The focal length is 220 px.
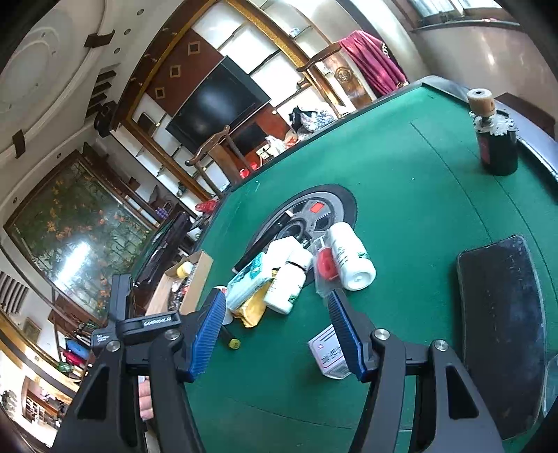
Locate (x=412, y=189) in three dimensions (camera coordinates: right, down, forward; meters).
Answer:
(0.173, -0.060, 0.231)

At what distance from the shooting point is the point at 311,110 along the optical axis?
1.610m

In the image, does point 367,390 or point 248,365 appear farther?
point 248,365

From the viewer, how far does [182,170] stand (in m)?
2.798

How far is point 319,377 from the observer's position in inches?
6.46

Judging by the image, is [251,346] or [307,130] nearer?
[251,346]

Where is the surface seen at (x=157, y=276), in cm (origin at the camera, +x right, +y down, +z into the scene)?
(-101.8, 34.5, 162.5)

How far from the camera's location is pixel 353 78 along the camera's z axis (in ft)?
2.910

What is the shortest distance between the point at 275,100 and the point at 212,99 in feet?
2.207

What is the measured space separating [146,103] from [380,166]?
3.113m

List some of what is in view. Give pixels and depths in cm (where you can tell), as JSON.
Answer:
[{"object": "yellow packet", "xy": [253, 308], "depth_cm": 26.5}, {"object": "flat black slab", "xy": [502, 321]}, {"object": "small white box", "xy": [328, 352], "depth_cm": 14.4}, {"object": "dark corked jar", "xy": [495, 146]}, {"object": "tissue pack", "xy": [249, 279], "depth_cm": 25.5}]

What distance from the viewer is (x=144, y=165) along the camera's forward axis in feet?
8.770

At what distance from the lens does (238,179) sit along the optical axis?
1.308 meters

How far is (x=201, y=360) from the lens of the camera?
70mm

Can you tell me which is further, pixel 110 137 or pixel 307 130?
pixel 110 137

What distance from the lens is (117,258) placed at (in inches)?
100.50

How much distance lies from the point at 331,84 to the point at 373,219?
6.718 feet

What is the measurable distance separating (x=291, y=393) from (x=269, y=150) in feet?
7.946
